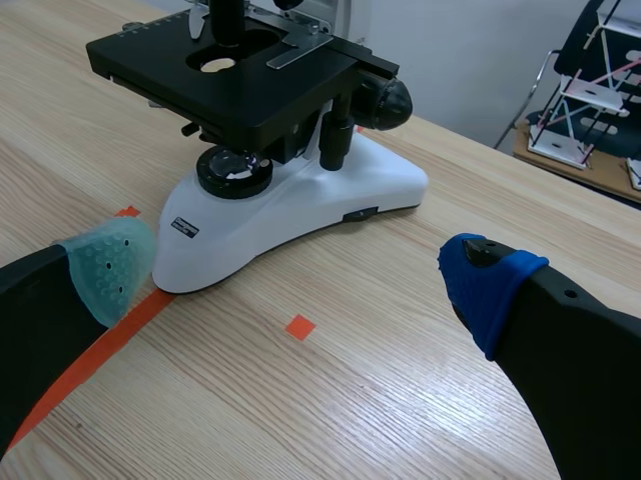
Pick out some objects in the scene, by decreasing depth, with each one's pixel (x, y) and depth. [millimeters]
- black chair: [581, 55]; 994 mm
- white tiered rack: [576, 94]; 968 mm
- orange tape: [299, 327]; 341 mm
- orange tape: [108, 344]; 309 mm
- white and black microscope: [280, 97]; 232 mm

